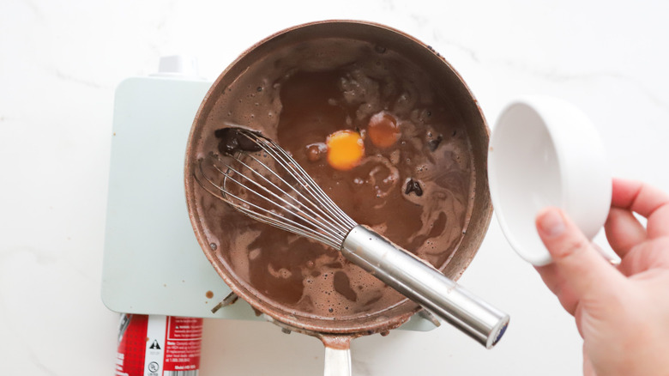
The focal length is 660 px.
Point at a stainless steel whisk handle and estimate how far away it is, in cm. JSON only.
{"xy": [425, 286], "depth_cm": 39.3}
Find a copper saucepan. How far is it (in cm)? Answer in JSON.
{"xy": [314, 62], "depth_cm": 48.6}
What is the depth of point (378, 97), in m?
0.492
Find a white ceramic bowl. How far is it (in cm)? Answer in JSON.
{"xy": [546, 172], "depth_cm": 38.9}
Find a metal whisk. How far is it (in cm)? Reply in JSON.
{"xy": [328, 226], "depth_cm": 46.2}
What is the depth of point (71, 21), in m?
0.545
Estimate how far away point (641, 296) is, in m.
0.365
